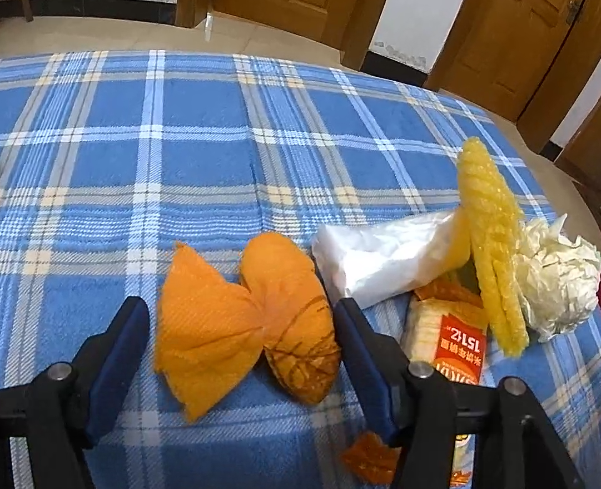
Query: Give an estimate of the distance between the surface at <336, 99> and the surface at <83, 350>. Measure in cm. A rough figure will do. Return JSON.
Result: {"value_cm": 24}
Query: Out of the surface at <422, 58> and the surface at <218, 149>, which is closer in? Return JSON.
Result: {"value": "surface at <218, 149>"}
Query: Out of the surface at <163, 200> and the surface at <83, 350>, which one is the farther away? Return JSON.
Result: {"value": "surface at <163, 200>"}
Query: please estimate depth for the surface at <336, 99>
Measure in cm. A rough figure will do. Return JSON.
Result: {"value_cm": 25}
Query: How far does the surface at <162, 20> sit from the surface at <218, 149>? Measure in cm. A rough figure will do. Return JSON.
Result: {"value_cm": 177}
Query: The surface at <162, 20> is less than 70 cm from camera, true? Return JSON.
Result: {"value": false}
Query: Depth to the surface at <15, 40>, please. Measure in cm. A rough figure will do. Return JSON.
Result: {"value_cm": 108}
Query: How far would I have to move to get from the surface at <15, 40> to the surface at <422, 58> in a straight line? Measure in cm. A rough figure will do. Return JSON.
Result: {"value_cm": 217}
